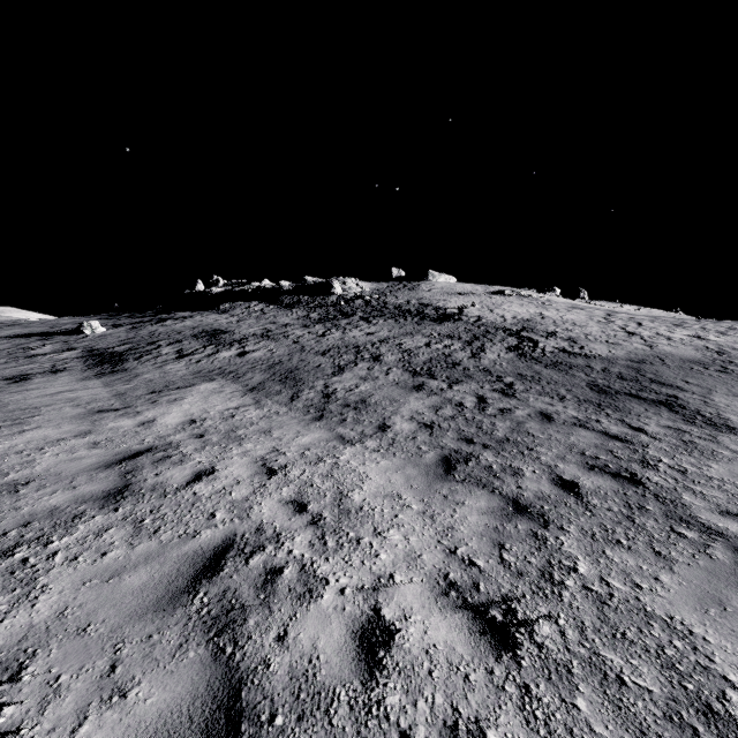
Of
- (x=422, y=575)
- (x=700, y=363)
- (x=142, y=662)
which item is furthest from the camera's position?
(x=700, y=363)

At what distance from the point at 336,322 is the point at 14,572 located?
86.3ft

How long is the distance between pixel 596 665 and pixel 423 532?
208 centimetres

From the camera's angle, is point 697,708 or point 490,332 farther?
point 490,332

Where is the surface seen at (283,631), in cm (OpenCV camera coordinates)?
(-72, 220, 309)

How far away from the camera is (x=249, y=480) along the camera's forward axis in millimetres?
5840

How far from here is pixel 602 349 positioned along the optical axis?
17.3 metres

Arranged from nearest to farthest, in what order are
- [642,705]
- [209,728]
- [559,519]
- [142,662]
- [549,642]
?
[209,728], [642,705], [142,662], [549,642], [559,519]

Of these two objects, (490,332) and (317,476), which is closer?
(317,476)

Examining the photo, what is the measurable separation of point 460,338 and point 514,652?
18.9 metres

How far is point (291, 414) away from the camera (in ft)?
33.6

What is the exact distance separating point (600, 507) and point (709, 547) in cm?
113

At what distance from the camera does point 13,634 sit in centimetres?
305

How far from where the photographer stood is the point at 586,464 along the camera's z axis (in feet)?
21.4

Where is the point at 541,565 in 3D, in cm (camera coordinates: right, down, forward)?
(186, 212, 398)

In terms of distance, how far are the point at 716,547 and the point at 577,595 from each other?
6.88 feet

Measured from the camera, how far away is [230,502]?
16.9ft

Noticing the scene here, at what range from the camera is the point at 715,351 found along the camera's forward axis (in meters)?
16.8

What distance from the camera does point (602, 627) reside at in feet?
10.4

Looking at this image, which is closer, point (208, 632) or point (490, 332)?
point (208, 632)

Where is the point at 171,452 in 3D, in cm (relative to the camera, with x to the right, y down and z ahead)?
(-378, 160, 705)

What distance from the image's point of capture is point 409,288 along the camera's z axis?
4956 centimetres

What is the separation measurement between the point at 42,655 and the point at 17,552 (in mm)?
1763
